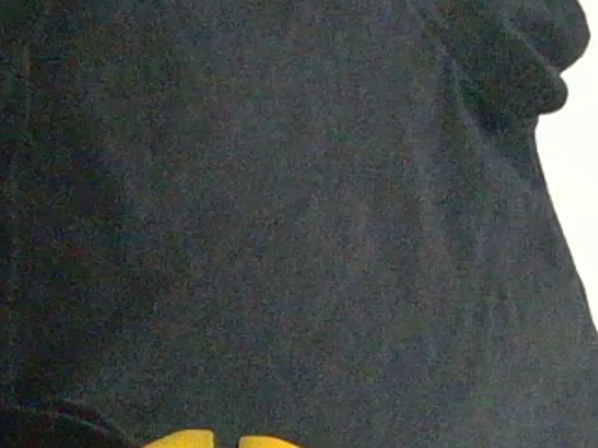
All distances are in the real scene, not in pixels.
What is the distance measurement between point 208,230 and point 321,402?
55 mm

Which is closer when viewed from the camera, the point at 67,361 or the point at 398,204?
the point at 67,361

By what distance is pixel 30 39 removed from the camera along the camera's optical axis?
0.384 ft

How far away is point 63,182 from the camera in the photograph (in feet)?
0.399

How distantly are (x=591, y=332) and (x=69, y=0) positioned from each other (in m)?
0.277

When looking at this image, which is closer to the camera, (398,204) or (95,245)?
(95,245)

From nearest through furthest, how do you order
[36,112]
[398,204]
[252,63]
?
[36,112], [252,63], [398,204]

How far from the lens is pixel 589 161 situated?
0.356 m

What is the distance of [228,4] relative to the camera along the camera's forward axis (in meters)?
0.158

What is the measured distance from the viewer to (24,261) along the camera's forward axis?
0.115 m

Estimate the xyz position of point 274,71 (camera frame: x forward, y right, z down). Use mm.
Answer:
(170, -6, -36)

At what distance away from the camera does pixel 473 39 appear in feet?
0.830

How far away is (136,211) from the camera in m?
0.134

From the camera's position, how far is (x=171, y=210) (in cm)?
14.1

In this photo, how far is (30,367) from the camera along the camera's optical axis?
0.378 feet

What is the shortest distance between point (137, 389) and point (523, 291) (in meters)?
0.185

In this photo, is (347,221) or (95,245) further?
(347,221)

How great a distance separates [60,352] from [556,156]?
0.258 m

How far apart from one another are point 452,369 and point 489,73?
4.05 inches

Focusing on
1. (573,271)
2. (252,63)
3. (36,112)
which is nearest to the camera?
(36,112)

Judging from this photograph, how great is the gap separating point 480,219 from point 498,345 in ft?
0.144

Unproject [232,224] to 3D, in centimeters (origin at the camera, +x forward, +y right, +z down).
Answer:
(15.6, -1.4, 0.0)

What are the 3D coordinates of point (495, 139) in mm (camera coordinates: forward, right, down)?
(268, 69, -30)
